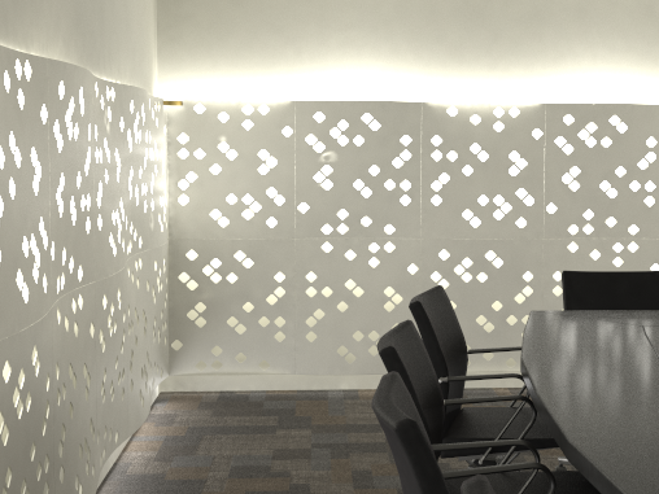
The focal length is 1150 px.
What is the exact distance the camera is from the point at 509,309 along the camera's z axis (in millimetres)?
5522

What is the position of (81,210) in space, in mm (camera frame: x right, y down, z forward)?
(-737, -109, 3502)

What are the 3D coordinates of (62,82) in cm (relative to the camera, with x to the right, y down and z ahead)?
(-72, -45, 317)

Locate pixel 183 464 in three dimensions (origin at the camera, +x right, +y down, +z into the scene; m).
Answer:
(-0.54, 0.81, 4.36)

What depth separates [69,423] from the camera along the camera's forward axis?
331 cm

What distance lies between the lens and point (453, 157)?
560cm

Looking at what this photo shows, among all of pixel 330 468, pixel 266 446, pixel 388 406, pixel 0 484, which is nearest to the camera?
pixel 388 406

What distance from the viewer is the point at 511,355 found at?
18.2 feet

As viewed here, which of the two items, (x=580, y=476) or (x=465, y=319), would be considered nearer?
(x=580, y=476)

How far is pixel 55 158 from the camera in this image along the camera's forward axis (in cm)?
313

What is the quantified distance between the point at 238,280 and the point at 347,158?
30.4 inches

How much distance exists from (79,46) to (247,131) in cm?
175

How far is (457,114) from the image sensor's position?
215 inches

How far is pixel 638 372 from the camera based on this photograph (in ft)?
8.77

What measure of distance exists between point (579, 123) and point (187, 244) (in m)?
1.95

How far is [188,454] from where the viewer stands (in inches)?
177

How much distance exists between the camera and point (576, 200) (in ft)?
18.0

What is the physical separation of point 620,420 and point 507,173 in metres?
3.35

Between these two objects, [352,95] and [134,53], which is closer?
[134,53]

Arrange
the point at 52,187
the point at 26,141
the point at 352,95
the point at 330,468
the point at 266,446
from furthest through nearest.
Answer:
the point at 352,95, the point at 266,446, the point at 330,468, the point at 52,187, the point at 26,141

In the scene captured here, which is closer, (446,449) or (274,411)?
(446,449)

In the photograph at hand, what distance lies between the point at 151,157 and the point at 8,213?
230 cm

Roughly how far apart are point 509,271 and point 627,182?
0.72m
